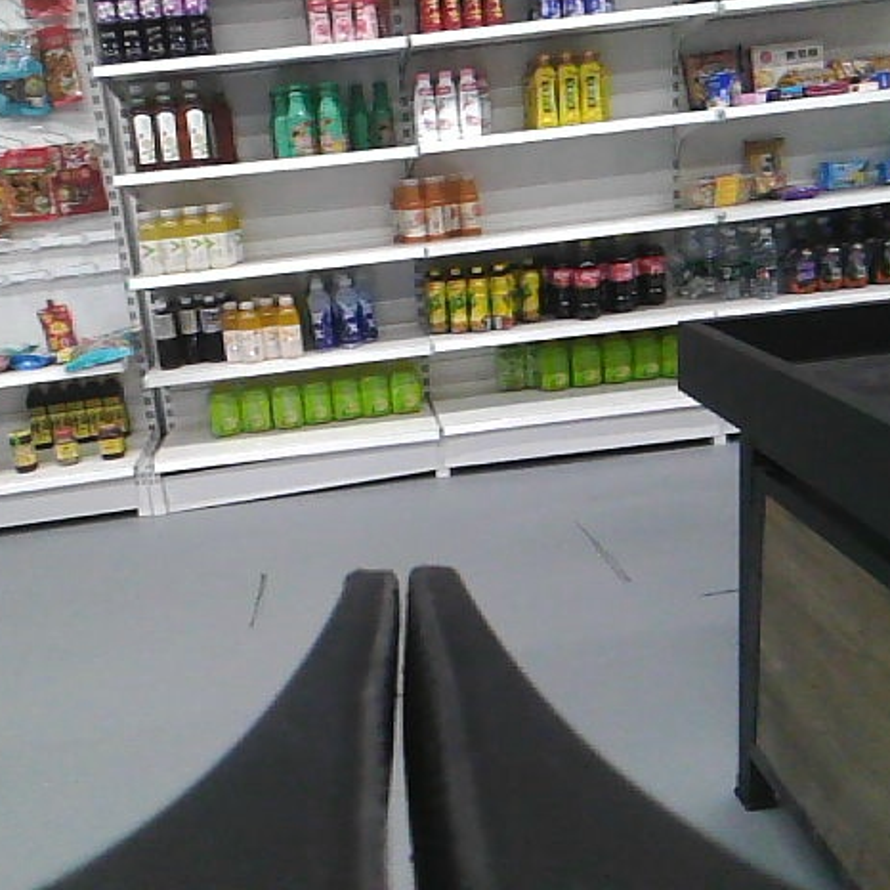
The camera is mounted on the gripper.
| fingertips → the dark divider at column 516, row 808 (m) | 0.053 |
